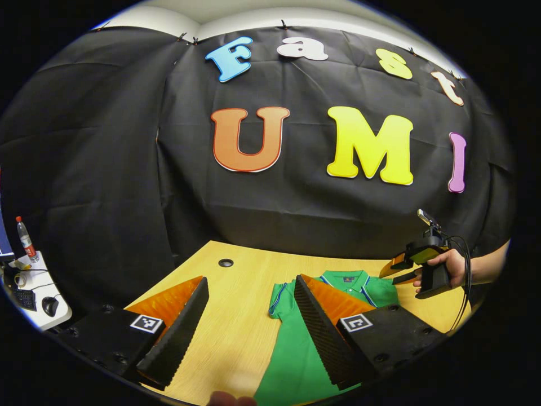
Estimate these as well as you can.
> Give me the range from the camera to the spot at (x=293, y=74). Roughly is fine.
54 centimeters.
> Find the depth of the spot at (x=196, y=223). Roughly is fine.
74 centimeters.
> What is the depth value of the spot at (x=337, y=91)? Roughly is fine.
53 centimeters.
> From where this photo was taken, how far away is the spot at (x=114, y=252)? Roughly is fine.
47 centimeters.
